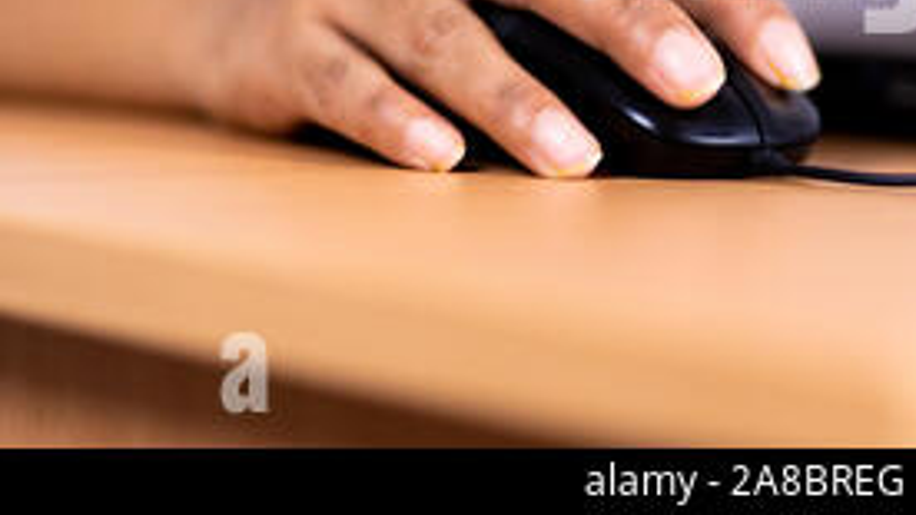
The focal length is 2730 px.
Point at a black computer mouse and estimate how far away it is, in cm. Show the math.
Pixel: (652, 117)
Endpoints: (476, 8), (808, 154)
Apparent span = sqrt((808 - 476)^2 + (154 - 8)^2) = 363 px
True span ≈ 9.2 cm
Distance from the camera = focal length * true span / apparent span = 2730 * 9.2 / 363 = 69.2 cm
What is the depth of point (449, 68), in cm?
71.0
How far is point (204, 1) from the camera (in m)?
0.84
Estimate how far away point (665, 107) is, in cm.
68.9
